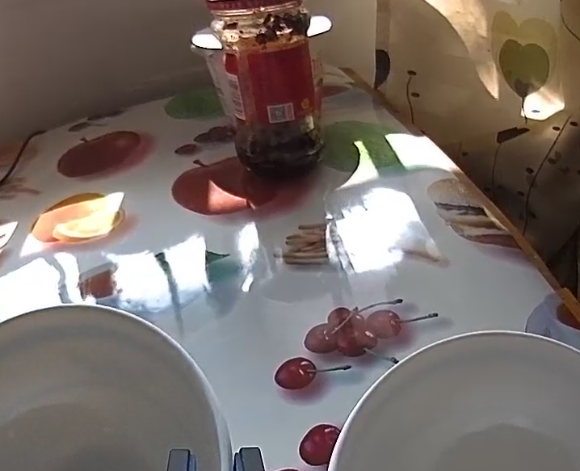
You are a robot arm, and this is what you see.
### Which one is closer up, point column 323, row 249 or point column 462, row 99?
point column 323, row 249

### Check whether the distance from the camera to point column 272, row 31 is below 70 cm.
yep

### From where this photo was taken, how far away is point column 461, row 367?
14.9 cm

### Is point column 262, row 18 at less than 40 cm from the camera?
yep

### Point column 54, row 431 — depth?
14.0 cm

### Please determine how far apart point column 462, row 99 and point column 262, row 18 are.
24.0 cm

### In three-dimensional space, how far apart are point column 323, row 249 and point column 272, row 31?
13.9 cm

